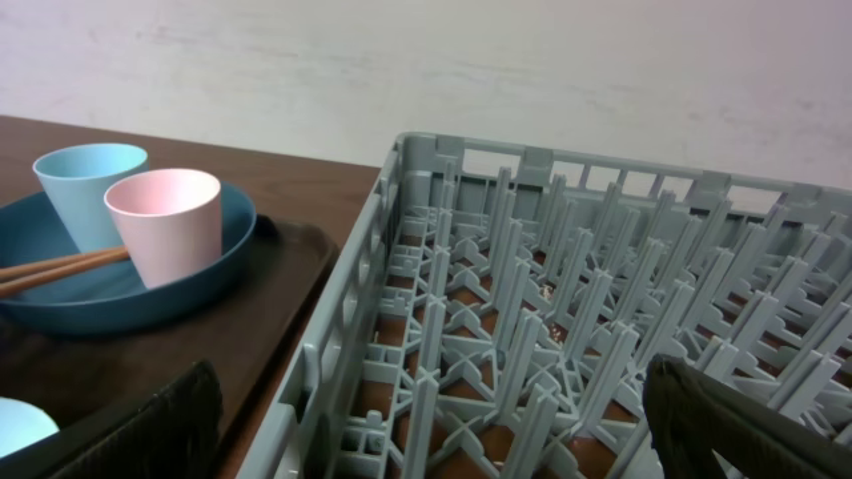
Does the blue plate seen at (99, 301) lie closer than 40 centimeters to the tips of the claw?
yep
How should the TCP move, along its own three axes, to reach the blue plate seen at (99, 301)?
left by 20.2 centimeters, down by 7.6 centimeters, forward by 15.3 centimeters
